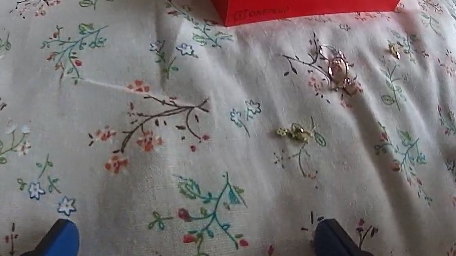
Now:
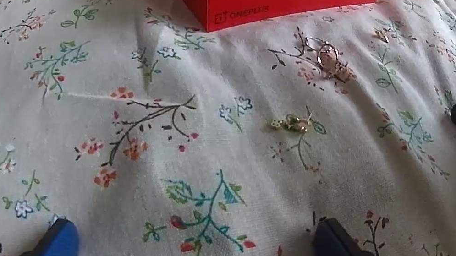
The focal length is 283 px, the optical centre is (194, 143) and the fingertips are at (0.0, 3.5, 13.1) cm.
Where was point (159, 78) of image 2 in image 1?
[176, 77]
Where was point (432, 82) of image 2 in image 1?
[436, 102]
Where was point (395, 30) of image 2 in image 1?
[408, 45]
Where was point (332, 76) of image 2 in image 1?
[340, 88]
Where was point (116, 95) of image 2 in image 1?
[132, 87]
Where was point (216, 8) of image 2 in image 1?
[237, 6]
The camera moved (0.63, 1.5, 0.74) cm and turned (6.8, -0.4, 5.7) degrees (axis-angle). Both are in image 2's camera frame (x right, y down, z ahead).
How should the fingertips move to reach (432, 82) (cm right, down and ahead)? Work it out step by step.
Match in image 1: (436, 102)
Lens distortion: noticeable, but triangulation still works here
Without the rotation = (436, 102) rotated by (-6.8, 0.4, -5.7) degrees = (432, 112)
Disparity in y = 112 - 82 = 30 px
Pixels from centre = 112 - 143 = -31 px
Depth = (focal length * move down - pixels from centre * move ahead) / disparity = (283 * 1.5 - (-31) * 0.74) / 30 = (424.5 - (-22.94)) / 30 = 447.44 / 30 = 14.9 cm
Right of the camera ~ 17.5 cm
Down from the camera ~ -4.4 cm
Offset = (right, down, depth) - fingertips = (17.5, -4.4, 14.9) - (0.0, 3.5, 13.1) = (17.5, -7.9, 1.8) cm
Between the fingers? no
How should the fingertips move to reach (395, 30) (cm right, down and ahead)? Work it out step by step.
Match in image 1: (408, 45)
Lens distortion: too large to triangulate
Depth by eye ~ 17.1 cm
Right of the camera ~ 16.1 cm
Down from the camera ~ -9.0 cm
Offset = (right, down, depth) - fingertips = (16.1, -9.0, 17.1) - (0.0, 3.5, 13.1) = (16.1, -12.5, 4.0) cm
Between the fingers? no
